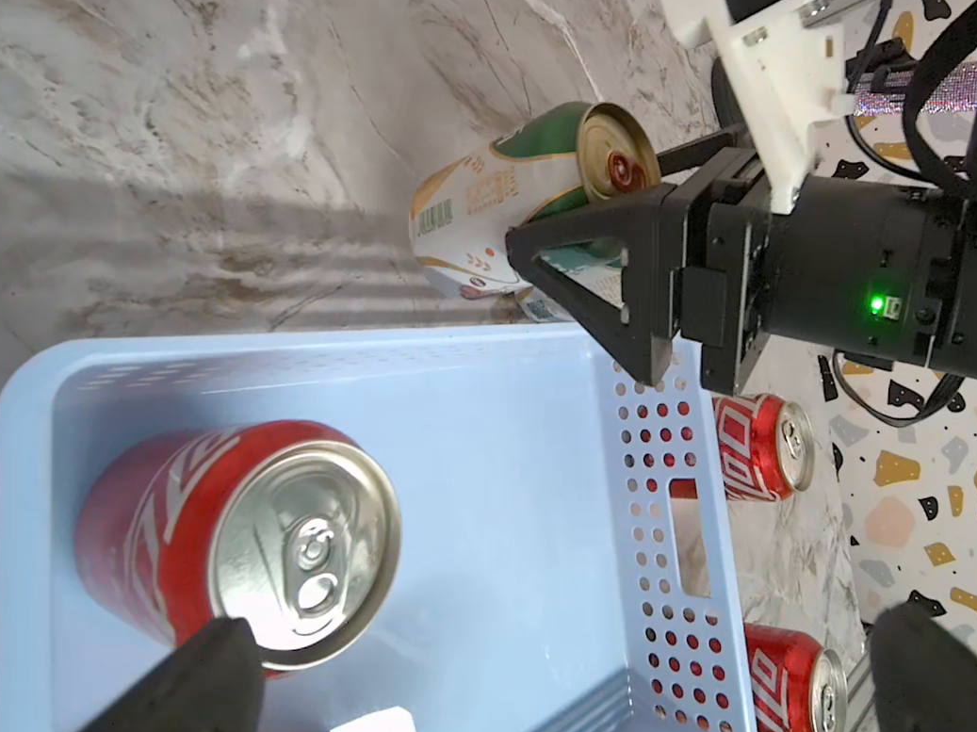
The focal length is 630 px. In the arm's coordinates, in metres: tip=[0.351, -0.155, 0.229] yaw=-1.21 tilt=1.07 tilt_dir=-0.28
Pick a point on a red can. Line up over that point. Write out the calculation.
Red can: at (160, 525)
Where the gripper would land: (268, 589)
Offset right in the image ≈ -0.022 m
Offset up in the image ≈ 0.015 m
Image right, in the arm's axes = (cos(yaw), sin(yaw)) = (cos(-1.21), sin(-1.21)) = (0.353, -0.936)
Image up, in the arm's axes = (-sin(yaw), cos(yaw)) = (0.936, 0.353)
Move = offset right × image right + offset up × image up = -0.022 × (0.353, -0.936) + 0.015 × (0.936, 0.353) = (0.006, 0.026) m
Goal = tip + move = (0.351, -0.155) + (0.006, 0.026) = (0.357, -0.129) m
Distance to move = √(0.006² + 0.026²) = 0.027 m
Lined up before moving (within 0.02 m)? 0.027 ≥ 0.02, so no
